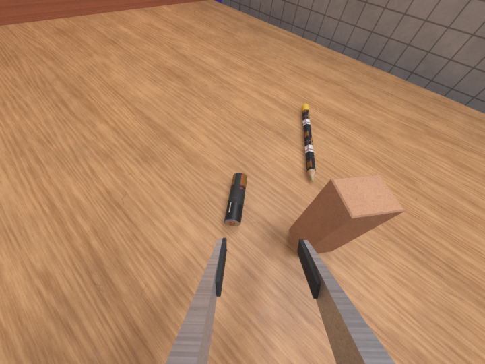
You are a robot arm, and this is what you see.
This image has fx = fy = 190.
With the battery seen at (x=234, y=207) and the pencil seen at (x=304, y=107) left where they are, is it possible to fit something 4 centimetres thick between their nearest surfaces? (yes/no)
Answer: yes
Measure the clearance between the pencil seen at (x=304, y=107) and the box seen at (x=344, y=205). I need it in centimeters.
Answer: 5
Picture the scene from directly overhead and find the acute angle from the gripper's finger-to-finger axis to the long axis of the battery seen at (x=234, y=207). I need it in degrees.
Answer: 84
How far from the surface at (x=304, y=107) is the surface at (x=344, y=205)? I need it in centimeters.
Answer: 21
